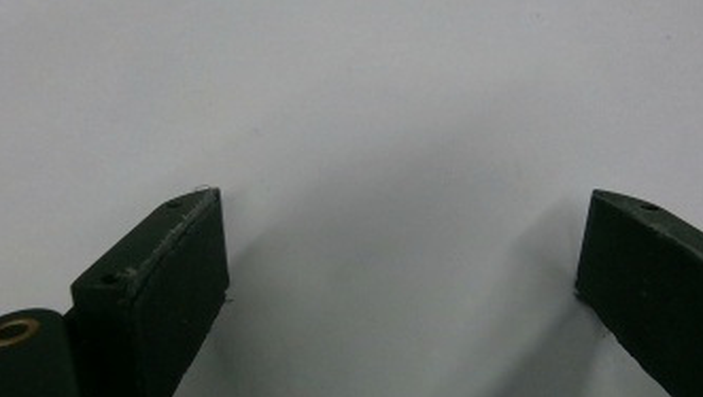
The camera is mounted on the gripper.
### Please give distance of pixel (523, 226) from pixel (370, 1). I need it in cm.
8.7cm

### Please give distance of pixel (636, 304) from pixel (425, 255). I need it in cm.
4.7cm

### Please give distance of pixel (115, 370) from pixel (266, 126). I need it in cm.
7.8cm

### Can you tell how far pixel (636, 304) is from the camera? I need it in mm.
75mm

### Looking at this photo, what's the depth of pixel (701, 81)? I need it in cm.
13.1cm

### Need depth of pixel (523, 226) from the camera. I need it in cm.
11.4cm

